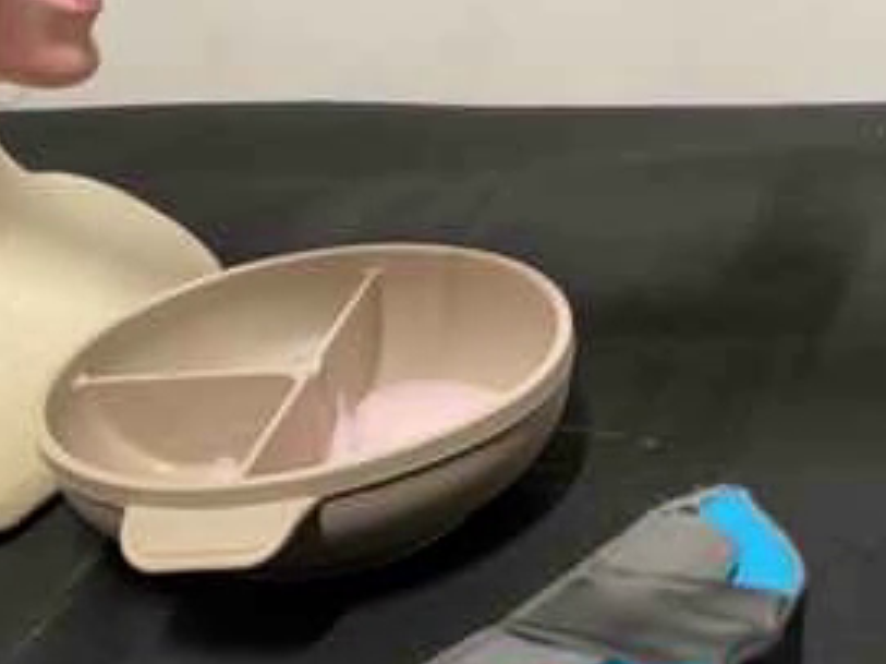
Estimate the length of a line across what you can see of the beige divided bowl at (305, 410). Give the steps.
Real size ≈ 16.5 cm
Edge pixels: (43, 441), (566, 383)
Apparent size = sqrt((566 - 43)^2 + (441 - 383)^2) = 526 px
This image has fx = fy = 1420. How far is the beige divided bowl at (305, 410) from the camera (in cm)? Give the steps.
Distance = focal length * real size / apparent size = 1420 * 16.5 / 526 = 44.5 cm
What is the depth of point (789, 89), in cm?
76.4
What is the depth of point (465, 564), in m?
0.427
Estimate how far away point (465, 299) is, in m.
0.524
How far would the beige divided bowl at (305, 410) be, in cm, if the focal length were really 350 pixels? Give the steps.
Distance = focal length * real size / apparent size = 350 * 16.5 / 526 = 11.0 cm
